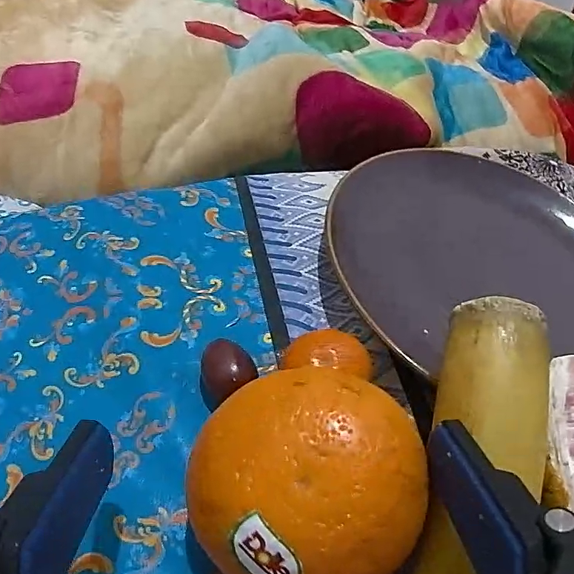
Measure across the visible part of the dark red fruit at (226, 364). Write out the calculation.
Real span ≈ 2.1 cm
Edges: (200, 386), (245, 350)
Apparent span = √((245 - 200)² + (386 - 350)²) = 58 px
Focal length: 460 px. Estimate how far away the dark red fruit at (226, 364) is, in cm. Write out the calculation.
Distance from the camera = focal length × real span / apparent span = 460 × 2.1 / 58 = 16.7 cm
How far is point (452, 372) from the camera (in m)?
0.127
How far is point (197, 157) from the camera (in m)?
0.386
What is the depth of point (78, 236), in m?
0.212
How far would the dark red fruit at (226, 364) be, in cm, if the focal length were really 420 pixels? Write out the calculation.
Distance from the camera = focal length × real span / apparent span = 420 × 2.1 / 58 = 15.2 cm
